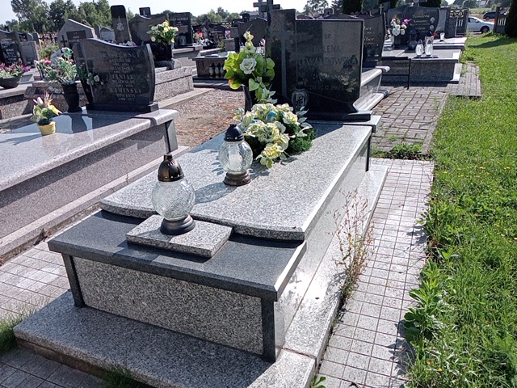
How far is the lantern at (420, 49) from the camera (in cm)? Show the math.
Edge pixels: (419, 39), (419, 56)
Actual size ≈ 29.0 cm
Size in the image = 56 - 39 = 17 px
Focal length ≈ 420 px
Depth = focal length · actual size / size in the image = 420 · 29.0 / 17 = 716.5 cm
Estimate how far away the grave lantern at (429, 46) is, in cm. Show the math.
Edge pixels: (429, 36), (428, 56)
Actual size ≈ 33.5 cm
Size in the image = √((429 - 428)² + (56 - 36)²) = 20 px
Depth = focal length · actual size / size in the image = 420 · 33.5 / 20 = 703.5 cm
